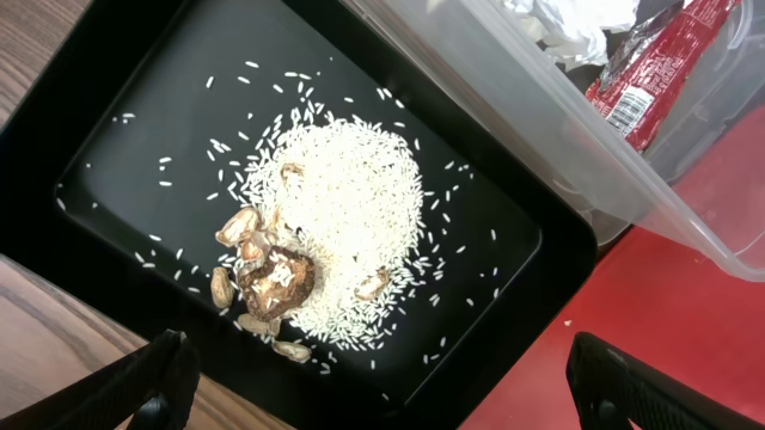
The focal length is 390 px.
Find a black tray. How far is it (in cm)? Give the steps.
Pixel: (141, 53)
Endpoints: (54, 58), (530, 343)
Span in the image = √((530 - 54)² + (343 - 58)²) = 555 px
Physical span ≈ 27.2 cm
Distance from the camera = focal length × physical span / span in the image = 390 × 27.2 / 555 = 19.1 cm
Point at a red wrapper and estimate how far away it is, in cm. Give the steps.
Pixel: (649, 67)
Endpoints: (628, 38), (688, 75)
Span in the image = √((688 - 628)² + (75 - 38)²) = 70 px
Physical span ≈ 4.1 cm
Distance from the camera = focal length × physical span / span in the image = 390 × 4.1 / 70 = 22.8 cm
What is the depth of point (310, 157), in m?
0.218
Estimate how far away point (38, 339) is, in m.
0.224
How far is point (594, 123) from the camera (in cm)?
13.2
